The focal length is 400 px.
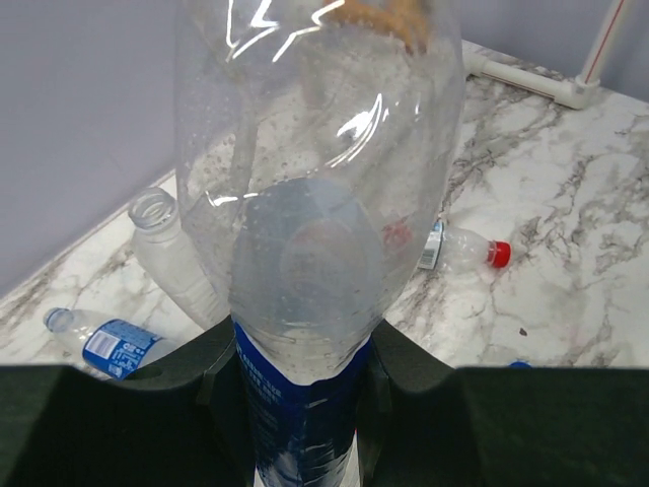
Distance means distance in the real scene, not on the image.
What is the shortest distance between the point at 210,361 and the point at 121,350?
17.08 inches

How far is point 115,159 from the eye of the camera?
608 millimetres

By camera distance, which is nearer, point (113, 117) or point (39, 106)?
point (39, 106)

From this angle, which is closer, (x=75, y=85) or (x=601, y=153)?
(x=75, y=85)

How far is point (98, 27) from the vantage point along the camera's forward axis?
0.499m

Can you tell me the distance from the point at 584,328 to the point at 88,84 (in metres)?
0.689

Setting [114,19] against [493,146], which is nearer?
[114,19]

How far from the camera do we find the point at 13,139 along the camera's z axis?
0.497m

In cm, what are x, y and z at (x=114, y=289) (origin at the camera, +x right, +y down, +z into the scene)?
(-30.4, 5.9, 56.1)

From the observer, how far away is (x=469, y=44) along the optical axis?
76.2 cm

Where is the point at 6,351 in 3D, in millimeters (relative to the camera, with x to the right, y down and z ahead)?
(-434, 139, 531)

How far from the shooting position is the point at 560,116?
0.625 meters

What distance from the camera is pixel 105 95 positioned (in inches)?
21.59

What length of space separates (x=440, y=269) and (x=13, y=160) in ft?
1.870

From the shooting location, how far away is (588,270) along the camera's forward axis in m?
0.482

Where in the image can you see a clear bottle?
[314, 203]

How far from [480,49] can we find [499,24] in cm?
5.9

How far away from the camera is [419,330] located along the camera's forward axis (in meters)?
0.470
